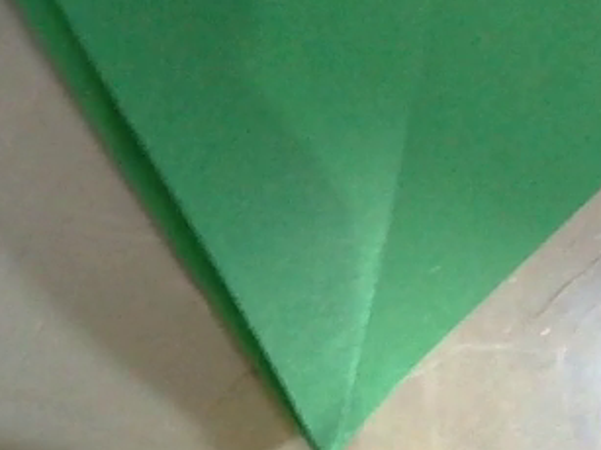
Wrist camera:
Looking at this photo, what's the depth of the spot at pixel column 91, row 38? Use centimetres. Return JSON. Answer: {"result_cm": 7.5}
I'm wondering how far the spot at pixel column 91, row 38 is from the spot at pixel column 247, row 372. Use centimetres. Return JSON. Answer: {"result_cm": 4.1}
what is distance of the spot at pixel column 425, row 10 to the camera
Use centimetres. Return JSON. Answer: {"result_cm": 9.5}
